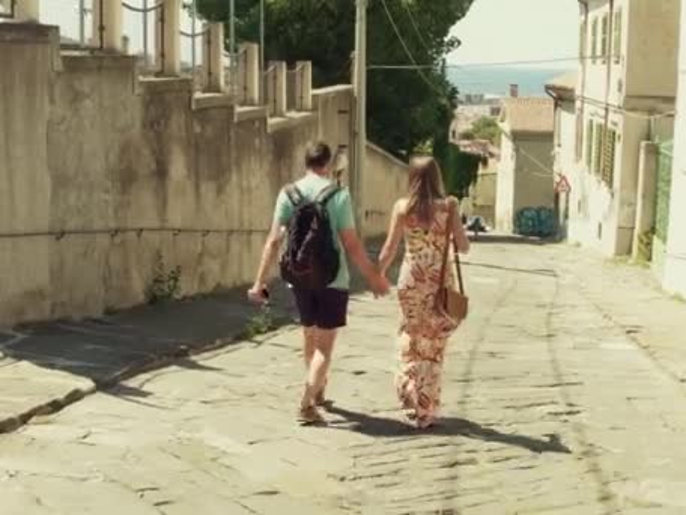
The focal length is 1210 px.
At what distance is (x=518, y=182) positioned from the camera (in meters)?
55.5

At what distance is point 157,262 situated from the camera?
11.2 meters

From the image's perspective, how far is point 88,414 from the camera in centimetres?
675

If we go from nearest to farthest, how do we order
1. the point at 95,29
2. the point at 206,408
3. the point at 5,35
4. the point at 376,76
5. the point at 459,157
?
the point at 206,408, the point at 5,35, the point at 95,29, the point at 376,76, the point at 459,157

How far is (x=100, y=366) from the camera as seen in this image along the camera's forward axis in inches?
309

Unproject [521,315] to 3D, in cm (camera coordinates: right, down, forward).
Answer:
(203, 66, 1381)

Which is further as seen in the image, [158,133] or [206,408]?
[158,133]

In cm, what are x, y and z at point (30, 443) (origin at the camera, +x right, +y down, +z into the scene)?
(-158, 94, 614)

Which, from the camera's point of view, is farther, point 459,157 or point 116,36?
point 459,157

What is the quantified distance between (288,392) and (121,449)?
1843 mm

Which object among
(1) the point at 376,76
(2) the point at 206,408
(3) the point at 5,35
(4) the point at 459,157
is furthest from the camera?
(4) the point at 459,157

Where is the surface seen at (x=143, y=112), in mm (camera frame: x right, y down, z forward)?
(-1776, -1293, 10780)

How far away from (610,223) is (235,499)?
24617mm

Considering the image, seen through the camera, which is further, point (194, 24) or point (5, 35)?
point (194, 24)

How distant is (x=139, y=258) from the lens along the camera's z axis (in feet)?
35.5

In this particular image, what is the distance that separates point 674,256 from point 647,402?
8.93 metres

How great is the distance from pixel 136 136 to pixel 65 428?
466cm

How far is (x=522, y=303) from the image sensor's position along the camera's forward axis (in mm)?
15738

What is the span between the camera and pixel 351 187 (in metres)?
24.1

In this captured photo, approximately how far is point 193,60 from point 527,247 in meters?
23.4

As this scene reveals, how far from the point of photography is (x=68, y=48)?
10.1 metres

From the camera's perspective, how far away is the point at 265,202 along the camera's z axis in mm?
15378

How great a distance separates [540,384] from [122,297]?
397cm
